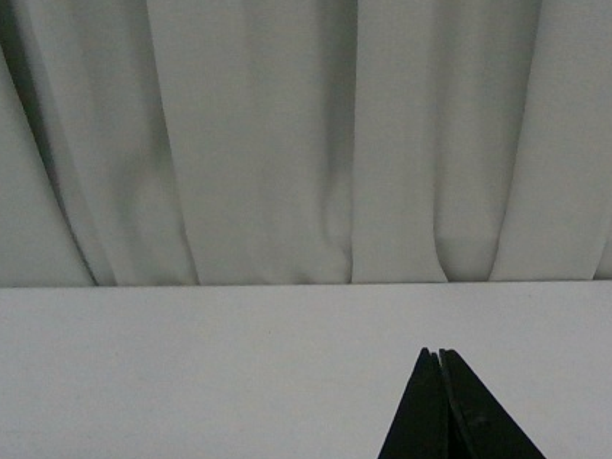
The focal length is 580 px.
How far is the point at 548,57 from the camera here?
1.269 ft

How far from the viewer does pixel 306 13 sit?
0.400 m

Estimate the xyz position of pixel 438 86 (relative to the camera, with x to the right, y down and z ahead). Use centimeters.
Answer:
(9.8, -10.6, 42.0)

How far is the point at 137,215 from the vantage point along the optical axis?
52.3 cm

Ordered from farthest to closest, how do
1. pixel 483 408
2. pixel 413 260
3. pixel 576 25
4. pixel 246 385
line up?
pixel 413 260 > pixel 246 385 > pixel 576 25 > pixel 483 408

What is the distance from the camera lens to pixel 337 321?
50.3 cm

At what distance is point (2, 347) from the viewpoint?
51.1 cm

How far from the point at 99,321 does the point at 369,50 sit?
332 millimetres

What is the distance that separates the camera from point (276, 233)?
1.685 ft

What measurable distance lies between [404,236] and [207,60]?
0.705 feet

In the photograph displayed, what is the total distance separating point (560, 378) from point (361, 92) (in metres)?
0.264

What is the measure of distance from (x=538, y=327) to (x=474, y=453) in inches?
17.45

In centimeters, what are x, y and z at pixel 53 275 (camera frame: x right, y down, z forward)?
(-23.6, 4.3, 56.9)

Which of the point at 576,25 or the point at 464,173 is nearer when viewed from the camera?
the point at 576,25

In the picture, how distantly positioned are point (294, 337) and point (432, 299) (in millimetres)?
129

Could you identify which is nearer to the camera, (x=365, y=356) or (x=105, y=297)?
(x=365, y=356)

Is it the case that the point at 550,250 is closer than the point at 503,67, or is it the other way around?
the point at 503,67

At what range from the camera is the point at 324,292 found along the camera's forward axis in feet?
1.774

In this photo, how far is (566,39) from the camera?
37.7 centimetres

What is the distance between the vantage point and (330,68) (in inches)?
16.85

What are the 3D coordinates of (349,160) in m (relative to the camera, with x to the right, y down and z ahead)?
(0.036, -0.056, 0.471)

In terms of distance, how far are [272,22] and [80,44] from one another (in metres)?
0.136

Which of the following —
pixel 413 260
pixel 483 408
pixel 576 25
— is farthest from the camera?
pixel 413 260
